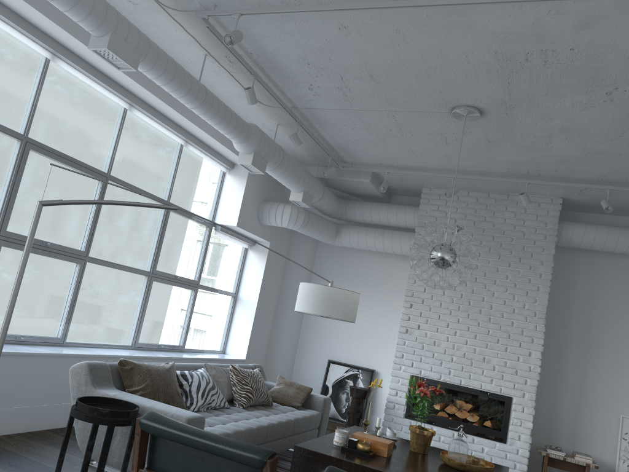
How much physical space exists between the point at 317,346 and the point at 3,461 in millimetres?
4773

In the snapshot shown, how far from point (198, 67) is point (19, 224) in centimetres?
1647

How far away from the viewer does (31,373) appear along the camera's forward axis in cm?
408

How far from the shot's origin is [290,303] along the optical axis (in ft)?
25.5

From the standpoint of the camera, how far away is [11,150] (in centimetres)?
1766

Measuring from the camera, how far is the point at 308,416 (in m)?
4.90

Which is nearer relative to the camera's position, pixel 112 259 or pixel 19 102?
pixel 19 102

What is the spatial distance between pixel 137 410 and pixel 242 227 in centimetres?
369

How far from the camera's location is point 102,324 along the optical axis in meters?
22.1

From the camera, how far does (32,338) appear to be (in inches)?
173

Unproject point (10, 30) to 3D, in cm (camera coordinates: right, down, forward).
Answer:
(-219, -148, 392)

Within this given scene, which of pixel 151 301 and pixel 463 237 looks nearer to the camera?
pixel 463 237

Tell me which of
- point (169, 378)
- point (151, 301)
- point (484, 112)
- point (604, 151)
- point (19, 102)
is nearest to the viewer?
point (169, 378)

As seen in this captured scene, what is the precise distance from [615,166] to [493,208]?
1645 mm

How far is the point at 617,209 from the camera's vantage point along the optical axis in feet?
21.2

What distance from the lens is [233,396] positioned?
15.2 ft

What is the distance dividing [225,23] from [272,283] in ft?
13.8

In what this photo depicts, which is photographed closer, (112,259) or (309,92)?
(309,92)

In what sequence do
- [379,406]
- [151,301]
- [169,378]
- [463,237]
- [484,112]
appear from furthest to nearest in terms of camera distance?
[151,301] > [379,406] > [484,112] > [463,237] > [169,378]

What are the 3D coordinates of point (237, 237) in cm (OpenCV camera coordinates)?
(-99, 2, 699)

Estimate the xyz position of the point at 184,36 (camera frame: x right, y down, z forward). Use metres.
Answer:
(-1.04, -1.59, 4.35)

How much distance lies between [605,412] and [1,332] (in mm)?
6299

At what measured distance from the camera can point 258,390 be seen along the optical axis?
4761 mm
